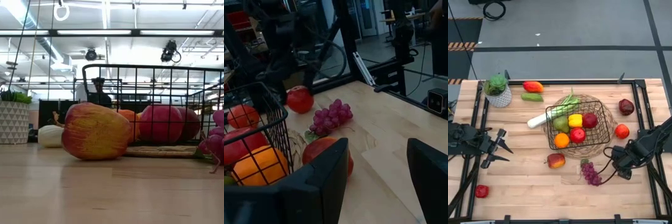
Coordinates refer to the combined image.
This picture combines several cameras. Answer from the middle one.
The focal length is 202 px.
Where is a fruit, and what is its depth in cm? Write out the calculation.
Pixel: (300, 98)
Edge pixels: (300, 85), (300, 113)
Apparent size = 113 - 85 = 28 px
True size ≈ 8.5 cm
Depth = focal length · true size / apparent size = 202 · 8.5 / 28 = 61.3 cm
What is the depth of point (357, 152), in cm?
41.4
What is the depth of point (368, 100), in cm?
61.4
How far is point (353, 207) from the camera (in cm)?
29.2
